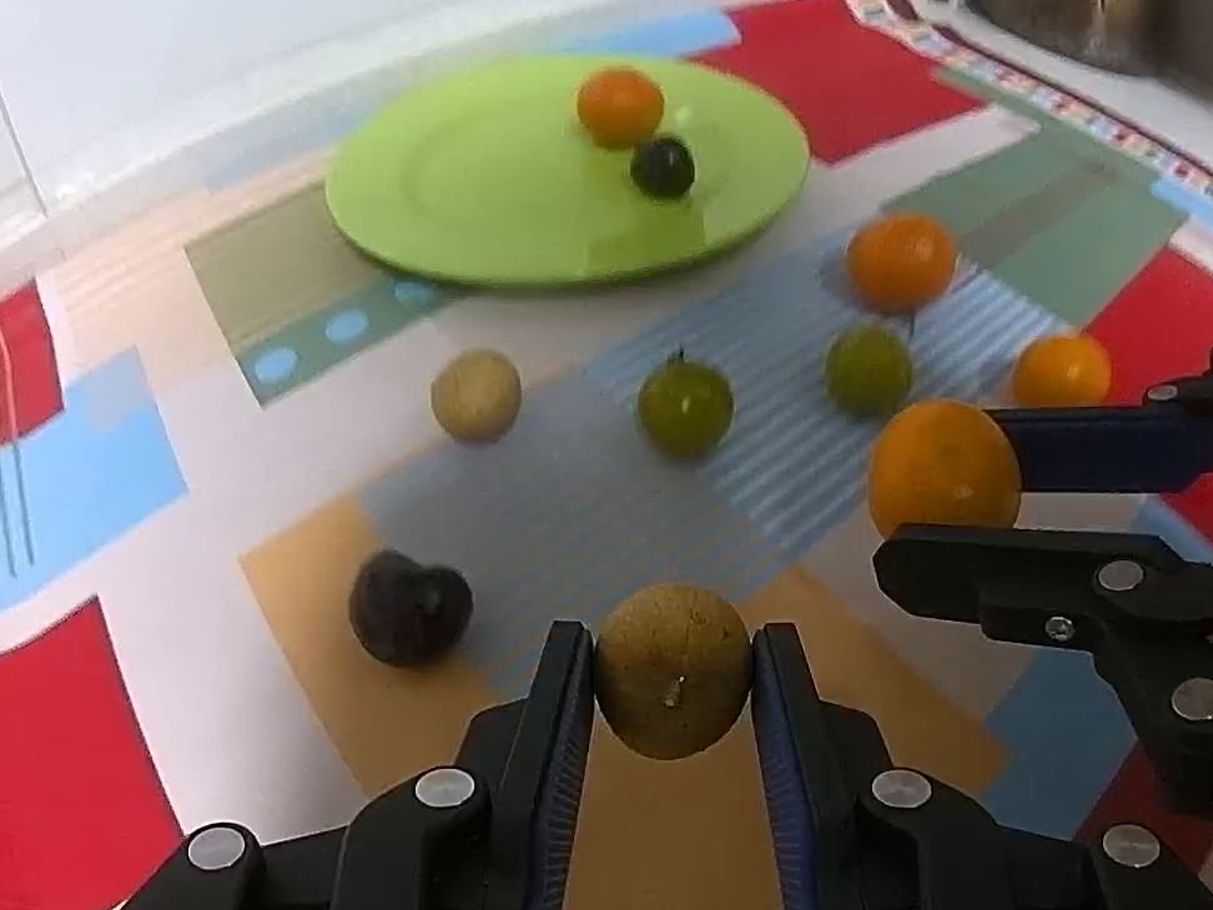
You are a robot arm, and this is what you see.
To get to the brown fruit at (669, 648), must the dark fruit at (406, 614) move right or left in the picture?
right
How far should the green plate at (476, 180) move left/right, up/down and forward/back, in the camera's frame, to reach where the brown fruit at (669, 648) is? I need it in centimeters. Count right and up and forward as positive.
[9.0, -15.4, -21.7]
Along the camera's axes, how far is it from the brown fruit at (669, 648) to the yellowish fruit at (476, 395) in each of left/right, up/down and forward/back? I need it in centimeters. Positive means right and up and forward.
[-5.7, 4.6, 10.6]
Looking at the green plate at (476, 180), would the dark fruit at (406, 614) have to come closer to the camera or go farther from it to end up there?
farther
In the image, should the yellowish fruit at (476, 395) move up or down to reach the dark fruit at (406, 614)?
down
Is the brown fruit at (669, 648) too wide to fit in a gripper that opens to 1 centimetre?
yes
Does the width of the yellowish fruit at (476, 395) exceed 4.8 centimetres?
no
